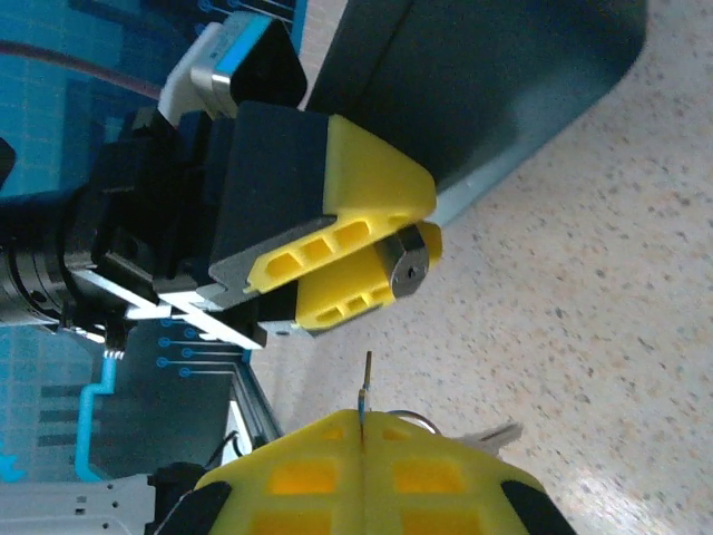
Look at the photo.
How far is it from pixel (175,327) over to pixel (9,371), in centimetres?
24.2 centimetres
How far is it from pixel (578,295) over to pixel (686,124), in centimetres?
7.7 centimetres
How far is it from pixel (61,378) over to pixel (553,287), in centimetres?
76.2 centimetres
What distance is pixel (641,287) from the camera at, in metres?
0.168 metres
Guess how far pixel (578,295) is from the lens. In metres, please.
0.192 metres
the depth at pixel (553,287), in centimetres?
20.5 centimetres
